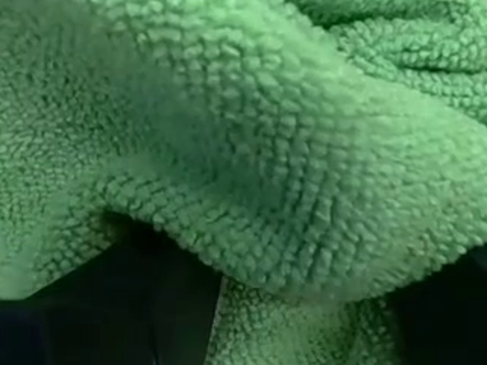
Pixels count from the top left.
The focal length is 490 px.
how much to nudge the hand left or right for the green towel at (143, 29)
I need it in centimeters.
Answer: left by 2.5 cm
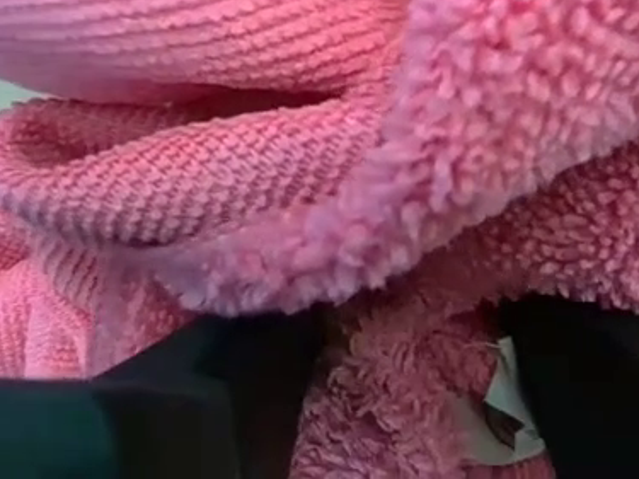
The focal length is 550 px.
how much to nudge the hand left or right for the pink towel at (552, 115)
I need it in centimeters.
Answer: right by 1.0 cm
